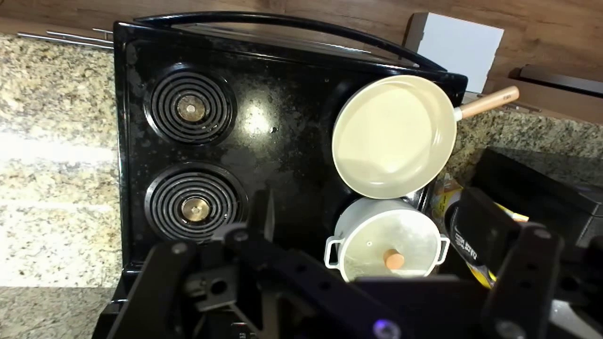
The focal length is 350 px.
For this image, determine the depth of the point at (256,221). Roughly 12.8 cm.
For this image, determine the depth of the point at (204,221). Roughly 84.4 cm.
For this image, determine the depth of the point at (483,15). Roughly 186.5 cm.
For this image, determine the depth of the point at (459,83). Roughly 82.7 cm.
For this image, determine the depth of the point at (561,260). Roughly 10.6 cm.
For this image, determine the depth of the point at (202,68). Roughly 70.7 cm.
